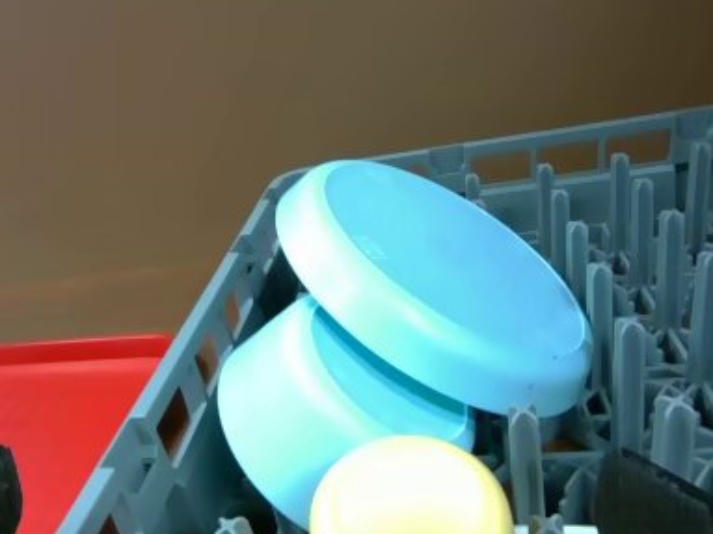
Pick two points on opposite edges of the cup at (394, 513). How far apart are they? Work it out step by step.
Actual size ~ 5.6 cm
Edges: (311, 513), (511, 513)
Size in pixels = 511 - 311 = 200 px
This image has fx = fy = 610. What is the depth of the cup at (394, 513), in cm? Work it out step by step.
Depth = focal length * actual size / size in pixels = 610 * 5.6 / 200 = 17.1 cm
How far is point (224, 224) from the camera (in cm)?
65.1
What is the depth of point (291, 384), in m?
0.24
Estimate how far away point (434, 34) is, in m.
0.55
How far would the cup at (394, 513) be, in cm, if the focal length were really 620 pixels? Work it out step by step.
Depth = focal length * actual size / size in pixels = 620 * 5.6 / 200 = 17.4 cm
